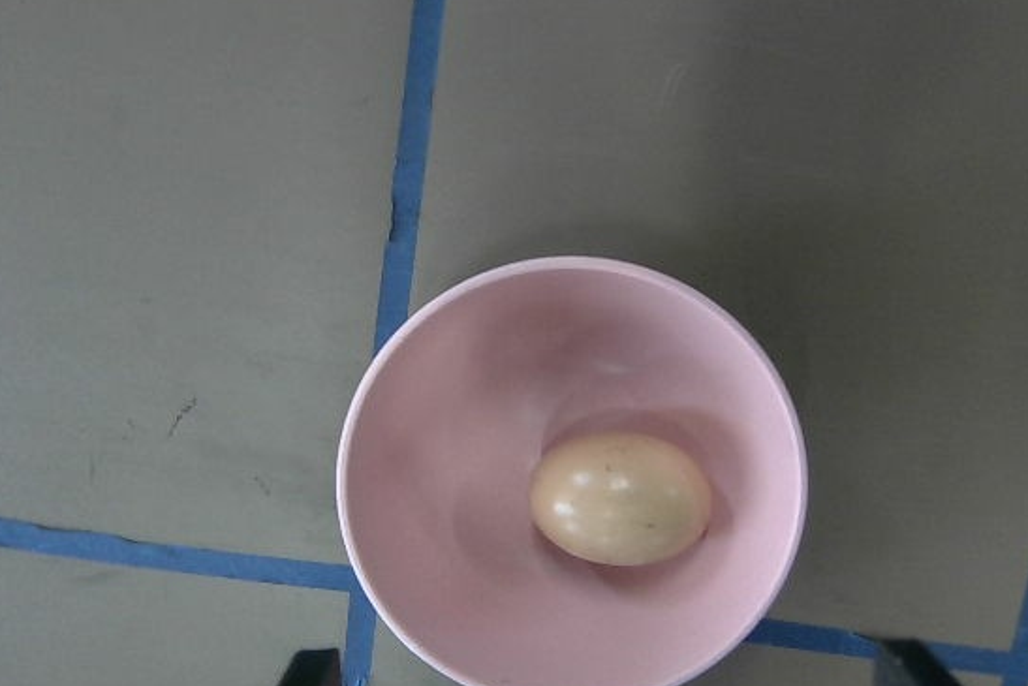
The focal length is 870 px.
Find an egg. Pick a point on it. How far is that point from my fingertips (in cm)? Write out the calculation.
Where the fingertips would meet: pixel (600, 664), depth ≈ 16.0 cm
Egg: pixel (623, 498), depth ≈ 26.8 cm
Ahead = object depth - fingertip depth = 26.8 - 16.0 = 10.8 cm
Right of the fingertips ≈ 1.5 cm
Down from the fingertips ≈ -1.2 cm
Distance = √(ahead² + right² + down²) = √(10.8² + 1.5² + (-1.2)²) = 11.0 cm
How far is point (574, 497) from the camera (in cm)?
27.0
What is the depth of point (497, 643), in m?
0.282
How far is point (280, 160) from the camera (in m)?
0.289
